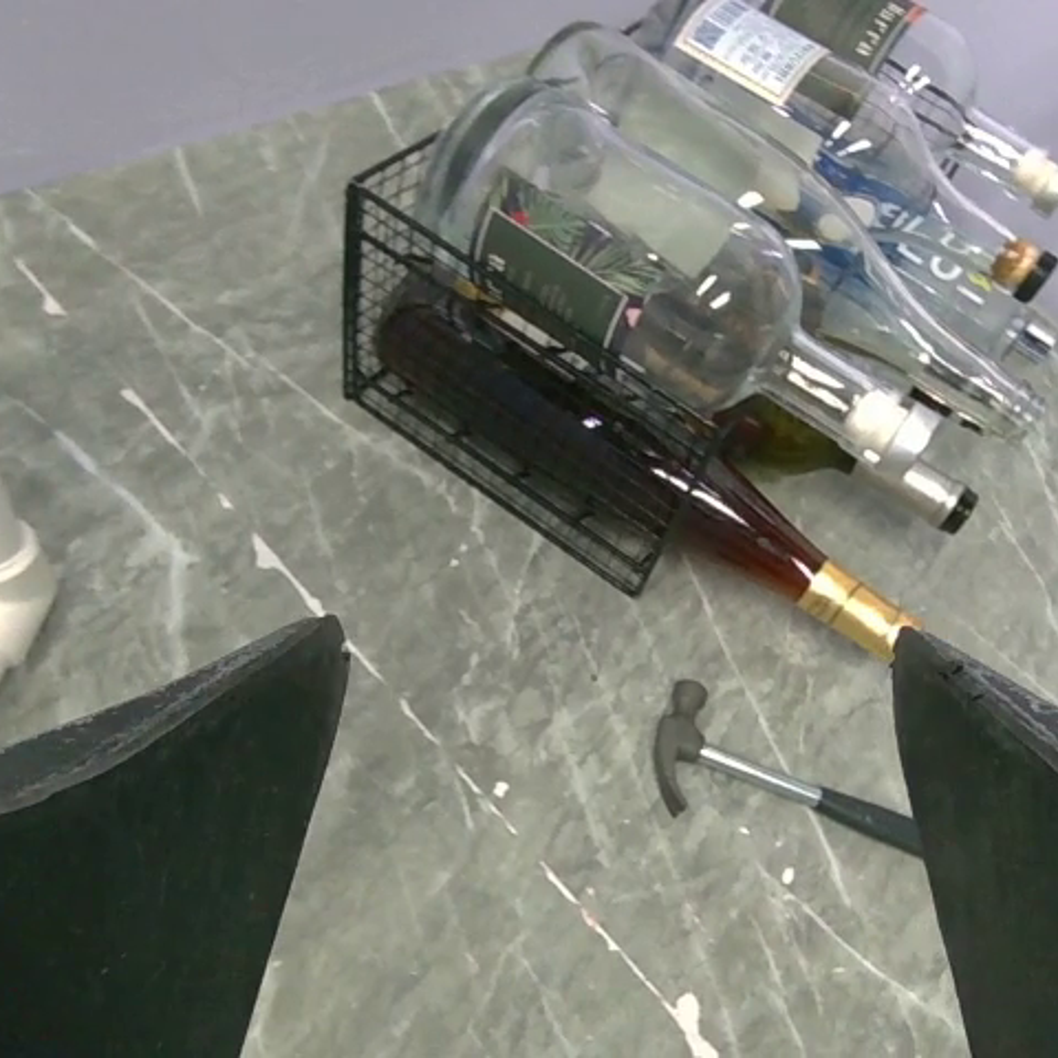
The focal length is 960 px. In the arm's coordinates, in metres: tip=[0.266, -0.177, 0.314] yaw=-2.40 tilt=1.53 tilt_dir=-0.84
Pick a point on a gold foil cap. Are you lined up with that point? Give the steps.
Gold foil cap: pixel (860, 616)
Spot straight below the gripper: (441, 1008)
Error right in the image ≈ 0.182 m
Error up in the image ≈ 0.186 m
Image right, in the arm's axes = (cos(yaw), sin(yaw)) = (cos(-2.40), sin(-2.40)) = (-0.737, -0.675)
Image up, in the arm's axes = (-sin(yaw), cos(yaw)) = (0.675, -0.737)
Move = error right · image right + error up · image up = 0.182 · (-0.737, -0.675) + 0.186 · (0.675, -0.737) = (-0.009, -0.260) m
Target = tip + move = (0.266, -0.177) + (-0.009, -0.260) = (0.257, -0.437) m
Length of the move = √((-0.009)² + (-0.260)²) = 0.260 m
Lined up (within 0.02 m)? 0.260 ≥ 0.02, so no
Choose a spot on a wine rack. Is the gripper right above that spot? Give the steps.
Wine rack: pixel (607, 519)
Spot straight below the gripper: (441, 1008)
Error right in the image ≈ 0.053 m
Error up in the image ≈ 0.239 m
Image right, in the arm's axes = (cos(yaw), sin(yaw)) = (cos(-2.40), sin(-2.40)) = (-0.737, -0.675)
Image up, in the arm's axes = (-sin(yaw), cos(yaw)) = (0.675, -0.737)
Move = error right · image right + error up · image up = 0.053 · (-0.737, -0.675) + 0.239 · (0.675, -0.737) = (0.122, -0.212) m
Target = tip + move = (0.266, -0.177) + (0.122, -0.212) = (0.388, -0.389) m
Length of the move = √(0.122² + (-0.212)²) = 0.245 m
Lined up (within 0.02 m)? 0.245 ≥ 0.02, so no
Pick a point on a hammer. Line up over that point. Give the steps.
Hammer: pixel (854, 814)
Spot straight below the gripper: (441, 1008)
Error right in the image ≈ 0.188 m
Error up in the image ≈ 0.097 m
Image right, in the arm's axes = (cos(yaw), sin(yaw)) = (cos(-2.40), sin(-2.40)) = (-0.737, -0.675)
Image up, in the arm's axes = (-sin(yaw), cos(yaw)) = (0.675, -0.737)
Move = error right · image right + error up · image up = 0.188 · (-0.737, -0.675) + 0.097 · (0.675, -0.737) = (-0.073, -0.198) m
Target = tip + move = (0.266, -0.177) + (-0.073, -0.198) = (0.193, -0.375) m
Length of the move = √((-0.073)² + (-0.198)²) = 0.211 m
Lined up already (within 0.02 m)? 0.211 ≥ 0.02, so no
